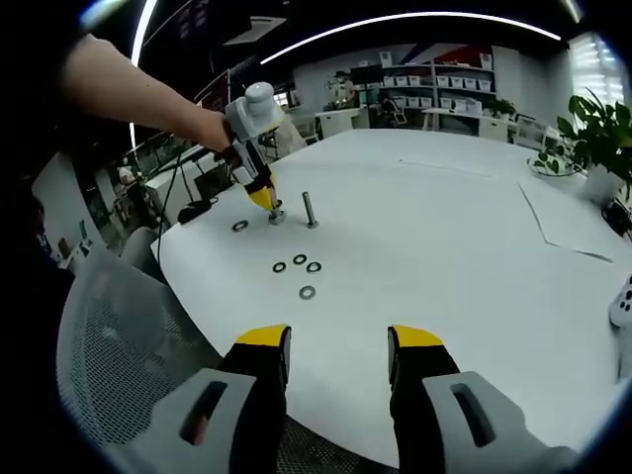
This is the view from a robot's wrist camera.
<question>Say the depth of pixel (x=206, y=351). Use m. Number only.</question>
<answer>0.19</answer>
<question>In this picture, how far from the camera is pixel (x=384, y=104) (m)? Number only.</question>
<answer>3.72</answer>
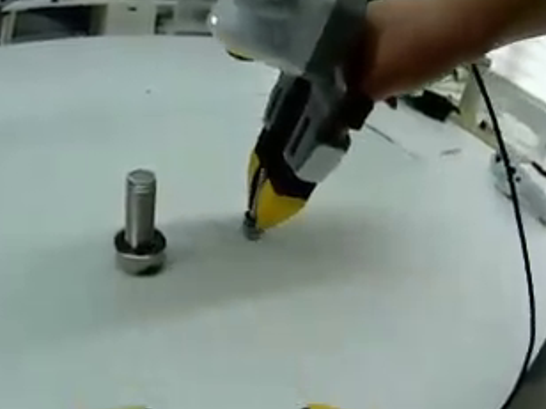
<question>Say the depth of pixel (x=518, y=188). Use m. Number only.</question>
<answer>0.54</answer>
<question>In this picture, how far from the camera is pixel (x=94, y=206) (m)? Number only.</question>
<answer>0.29</answer>
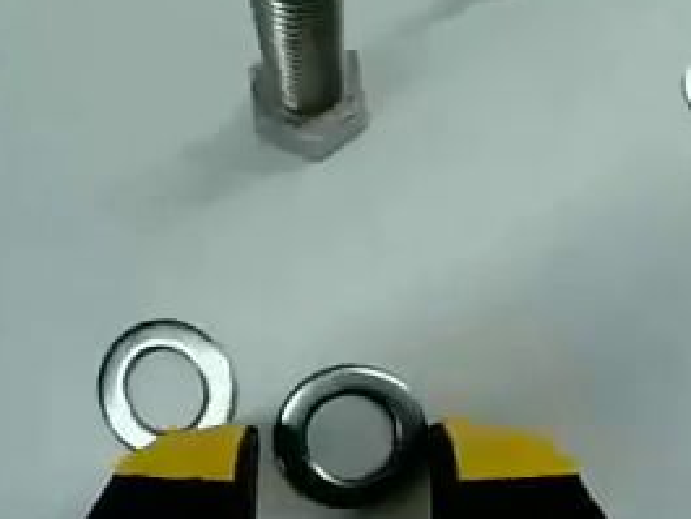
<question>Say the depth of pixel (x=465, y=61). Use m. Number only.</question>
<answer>0.15</answer>
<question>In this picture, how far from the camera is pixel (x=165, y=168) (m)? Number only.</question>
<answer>0.14</answer>
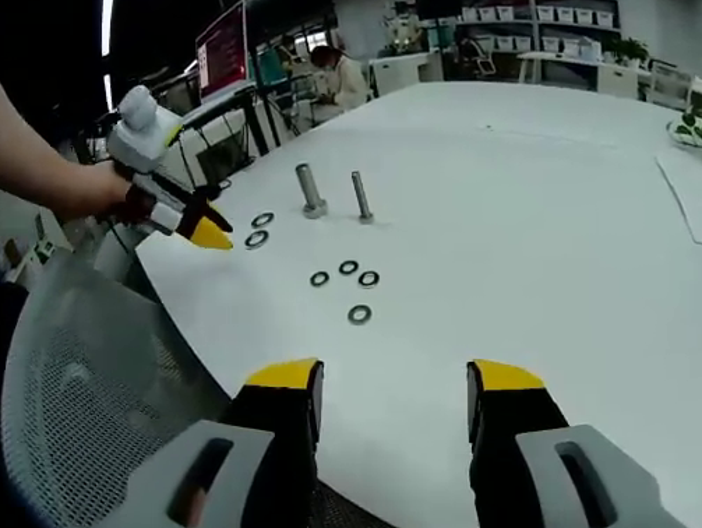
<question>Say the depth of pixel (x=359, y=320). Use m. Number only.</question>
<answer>0.23</answer>
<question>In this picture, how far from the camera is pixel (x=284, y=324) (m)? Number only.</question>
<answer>0.25</answer>
